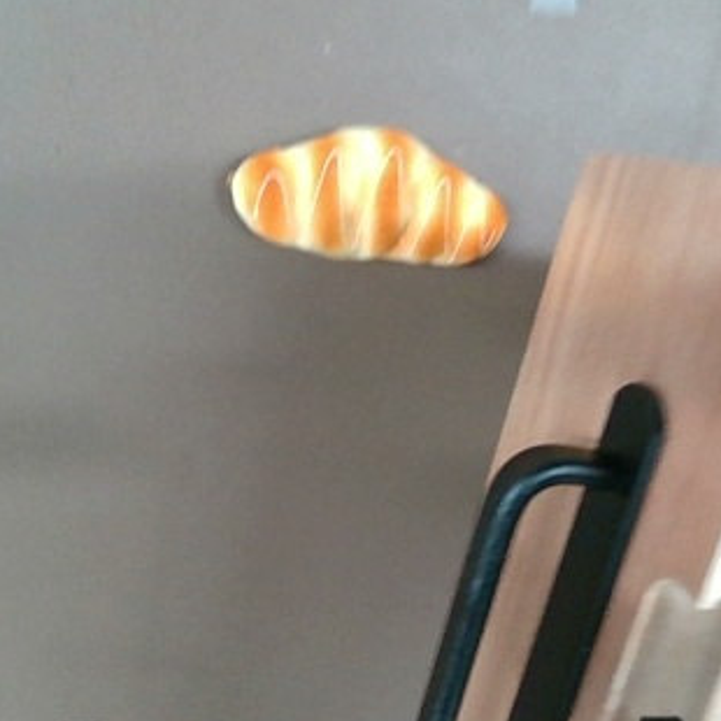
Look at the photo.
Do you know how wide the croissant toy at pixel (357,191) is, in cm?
6.1
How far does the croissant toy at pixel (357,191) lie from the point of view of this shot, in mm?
419
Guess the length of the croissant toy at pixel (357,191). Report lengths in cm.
13.2
